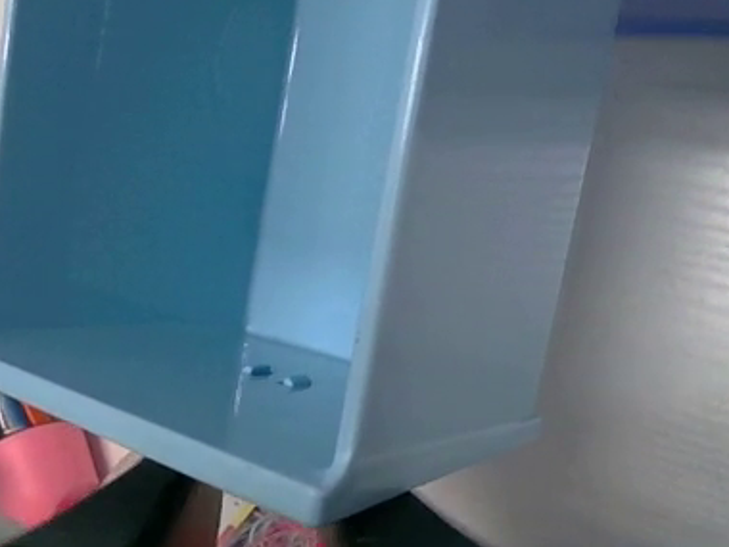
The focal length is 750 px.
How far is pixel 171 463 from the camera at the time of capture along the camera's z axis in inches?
3.46

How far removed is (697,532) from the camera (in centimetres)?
19.6

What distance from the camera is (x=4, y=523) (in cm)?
34.7

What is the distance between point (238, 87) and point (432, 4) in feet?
0.26

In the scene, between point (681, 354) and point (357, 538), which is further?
point (681, 354)

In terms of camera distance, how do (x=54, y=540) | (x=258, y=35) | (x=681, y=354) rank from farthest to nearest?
(x=681, y=354)
(x=258, y=35)
(x=54, y=540)

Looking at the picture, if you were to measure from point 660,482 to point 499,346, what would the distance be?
0.11m

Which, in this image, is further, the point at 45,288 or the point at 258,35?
the point at 258,35

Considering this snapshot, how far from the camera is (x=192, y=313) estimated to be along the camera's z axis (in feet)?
0.50

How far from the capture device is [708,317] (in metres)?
0.20

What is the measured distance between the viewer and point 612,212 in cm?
21.6

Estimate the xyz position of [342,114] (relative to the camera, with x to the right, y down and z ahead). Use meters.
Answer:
(-0.005, -0.033, 0.161)

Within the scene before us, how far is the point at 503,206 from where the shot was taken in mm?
108

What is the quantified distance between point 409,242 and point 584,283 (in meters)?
0.14

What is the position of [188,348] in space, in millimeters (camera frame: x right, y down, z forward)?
(-32, 13, 133)

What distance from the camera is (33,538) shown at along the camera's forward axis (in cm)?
7.8

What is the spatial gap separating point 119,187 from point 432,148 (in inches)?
2.72

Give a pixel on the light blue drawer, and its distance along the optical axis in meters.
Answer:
(187, 118), 0.145 meters
